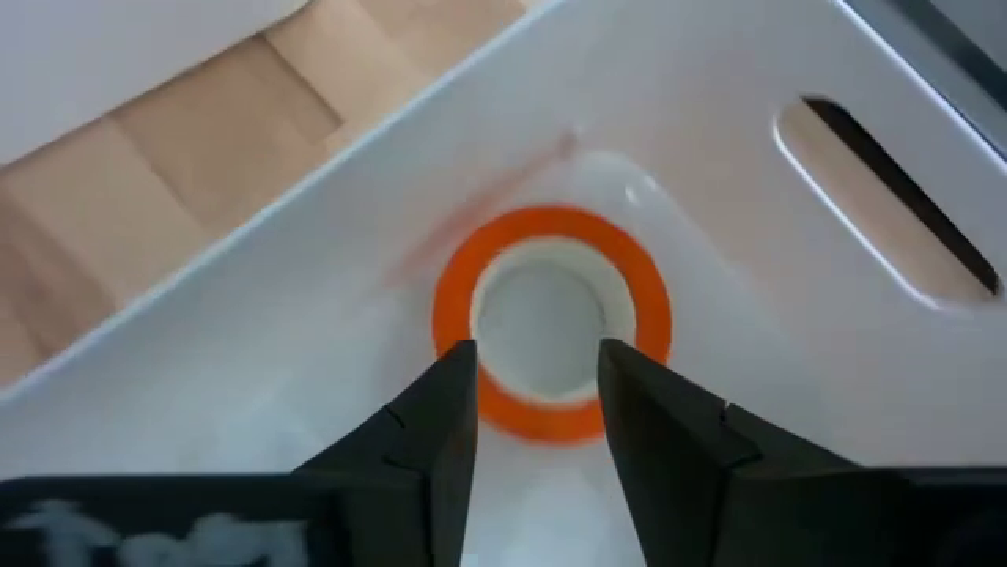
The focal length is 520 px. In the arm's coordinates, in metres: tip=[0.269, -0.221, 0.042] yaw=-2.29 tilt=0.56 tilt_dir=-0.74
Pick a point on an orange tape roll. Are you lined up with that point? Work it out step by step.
Orange tape roll: at (549, 323)
Spot straight below the gripper: (537, 375)
Error right in the picture ≈ 0.003 m
Error up in the picture ≈ 0.015 m
Picture right, in the arm's axes = (cos(yaw), sin(yaw)) = (cos(-2.29), sin(-2.29)) = (-0.659, -0.752)
Picture up, in the arm's axes = (-sin(yaw), cos(yaw)) = (0.752, -0.659)
Move = error right × picture right + error up × picture up = 0.003 × (-0.659, -0.752) + 0.015 × (0.752, -0.659) = (0.009, -0.012) m
New position = tip + move = (0.269, -0.221) + (0.009, -0.012) = (0.278, -0.233) m
Distance to move = √(0.009² + (-0.012)²) = 0.015 m
Lined up (within 0.02 m)? 0.015 < 0.02, so yes
